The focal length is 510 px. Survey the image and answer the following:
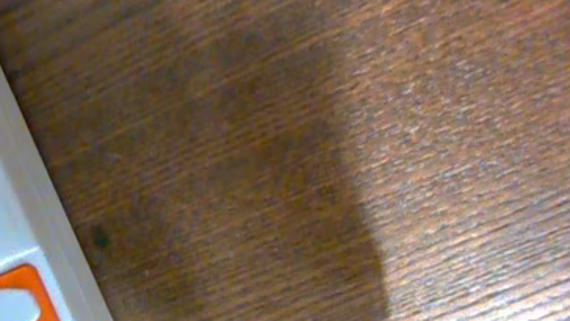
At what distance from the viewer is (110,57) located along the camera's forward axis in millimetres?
110

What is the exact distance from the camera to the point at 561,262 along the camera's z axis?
114 mm

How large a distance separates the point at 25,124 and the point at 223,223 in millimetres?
51

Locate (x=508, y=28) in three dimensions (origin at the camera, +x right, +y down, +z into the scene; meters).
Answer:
(0.044, -0.026, 0.111)

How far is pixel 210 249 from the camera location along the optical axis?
0.371 ft

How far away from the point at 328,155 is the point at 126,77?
4.8 cm

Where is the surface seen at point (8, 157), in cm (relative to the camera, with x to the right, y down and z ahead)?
(-5.6, -0.1, 9.5)

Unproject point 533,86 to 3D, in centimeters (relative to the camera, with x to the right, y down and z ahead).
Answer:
(4.9, -1.5, 11.2)

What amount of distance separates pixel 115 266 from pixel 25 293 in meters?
0.02

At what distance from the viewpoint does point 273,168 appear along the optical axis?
11.2cm

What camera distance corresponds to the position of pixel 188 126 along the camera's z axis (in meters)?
0.11

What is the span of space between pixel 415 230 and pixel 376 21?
0.04m

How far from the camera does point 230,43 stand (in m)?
0.11

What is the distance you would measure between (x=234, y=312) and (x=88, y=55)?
6.7 centimetres

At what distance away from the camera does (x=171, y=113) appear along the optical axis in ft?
0.36

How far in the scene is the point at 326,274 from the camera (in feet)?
0.37

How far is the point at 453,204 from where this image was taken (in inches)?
4.45

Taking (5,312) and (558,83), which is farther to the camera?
(558,83)

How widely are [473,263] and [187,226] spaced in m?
0.06

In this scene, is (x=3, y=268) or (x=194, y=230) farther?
(x=194, y=230)

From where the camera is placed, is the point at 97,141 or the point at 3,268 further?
the point at 97,141
